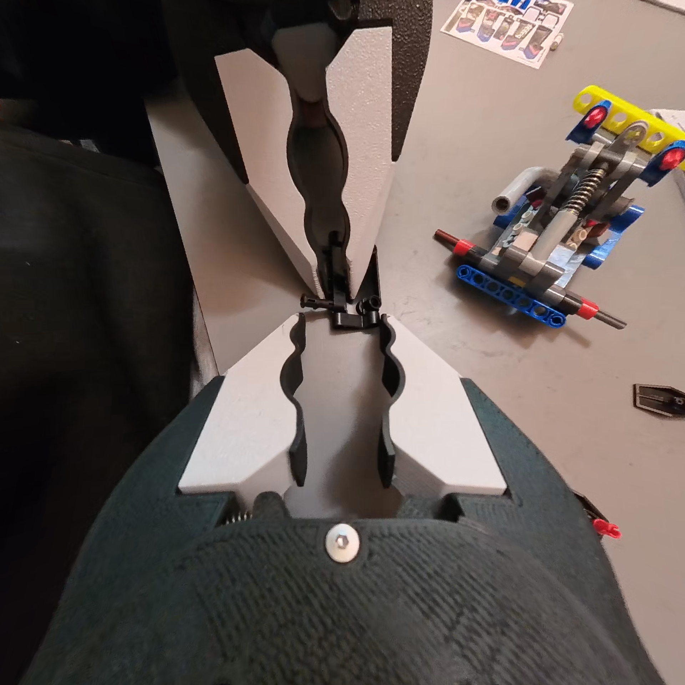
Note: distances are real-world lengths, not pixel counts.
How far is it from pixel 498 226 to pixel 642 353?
0.102 meters

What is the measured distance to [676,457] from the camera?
13.9 centimetres

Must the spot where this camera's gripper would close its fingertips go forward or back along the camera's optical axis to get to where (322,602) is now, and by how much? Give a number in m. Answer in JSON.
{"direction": "back", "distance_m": 0.110}

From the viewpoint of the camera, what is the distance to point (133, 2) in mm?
154

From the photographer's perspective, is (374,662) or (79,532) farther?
(79,532)

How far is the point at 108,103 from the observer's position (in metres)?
0.205

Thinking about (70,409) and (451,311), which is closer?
(70,409)

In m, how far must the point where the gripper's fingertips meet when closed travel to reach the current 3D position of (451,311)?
0.061

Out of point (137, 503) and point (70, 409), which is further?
point (70, 409)

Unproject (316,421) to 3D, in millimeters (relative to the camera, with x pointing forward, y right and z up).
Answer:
(142, -13, -39)

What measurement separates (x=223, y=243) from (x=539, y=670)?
0.625 ft

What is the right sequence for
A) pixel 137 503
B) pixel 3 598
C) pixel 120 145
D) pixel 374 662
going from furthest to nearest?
pixel 120 145 → pixel 3 598 → pixel 137 503 → pixel 374 662

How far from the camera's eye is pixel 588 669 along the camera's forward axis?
38 mm

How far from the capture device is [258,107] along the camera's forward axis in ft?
0.364

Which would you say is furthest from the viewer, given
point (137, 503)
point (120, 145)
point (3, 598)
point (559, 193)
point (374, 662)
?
point (120, 145)

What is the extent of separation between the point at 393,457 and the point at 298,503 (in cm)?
8.4

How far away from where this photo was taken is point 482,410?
80 mm

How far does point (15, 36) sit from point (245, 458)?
0.895 ft

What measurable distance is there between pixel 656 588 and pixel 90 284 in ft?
0.946

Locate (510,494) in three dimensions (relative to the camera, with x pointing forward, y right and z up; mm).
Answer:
(61, 36, -32)

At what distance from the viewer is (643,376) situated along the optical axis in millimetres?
149

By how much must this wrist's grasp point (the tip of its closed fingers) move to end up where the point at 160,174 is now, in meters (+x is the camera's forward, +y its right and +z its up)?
(0.066, -0.139, 0.113)

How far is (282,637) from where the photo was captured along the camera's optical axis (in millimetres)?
40

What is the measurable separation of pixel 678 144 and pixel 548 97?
13.7 cm

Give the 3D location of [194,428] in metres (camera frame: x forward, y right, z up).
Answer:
(0.075, -0.038, -0.022)

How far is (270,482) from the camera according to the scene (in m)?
0.068

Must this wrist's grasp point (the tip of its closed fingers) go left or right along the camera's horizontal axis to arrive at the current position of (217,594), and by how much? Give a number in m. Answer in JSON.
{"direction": "left", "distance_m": 0.019}
